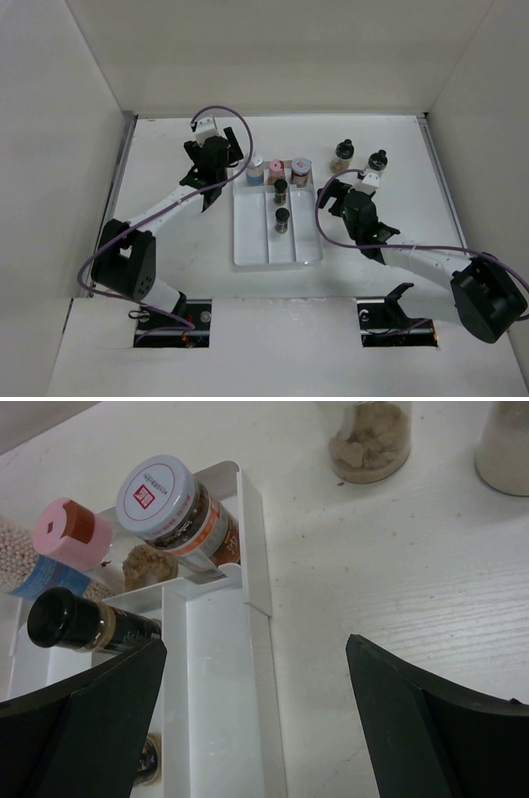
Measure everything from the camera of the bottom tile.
[request] How far should I advance the hand so its fingertips are level with the silver-capped jar at (158, 493)? (in cm) Roughly is fine. Just the number.
[reply] 12
[request] How far should I advance the hand so its fingertips are level with the pink cap at (70, 528)? (in cm) Roughly is fine. Just the number.
[reply] 11
[request] How far should I advance the hand so its fingertips are level with the black-capped bottle at (62, 618)? (in cm) Roughly is fine. Just the number.
[reply] 4
[request] How far left or right of the fingertips is the black-capped bottle at (62, 618)? (in cm) Roughly is fine. Just the number. Positive means right.
[reply] -12
[request] How far do I shift left or right to line up with the silver-capped jar at (158, 493)? (in cm) Roughly is fine. Just the number. Positive means right.
[reply] -7
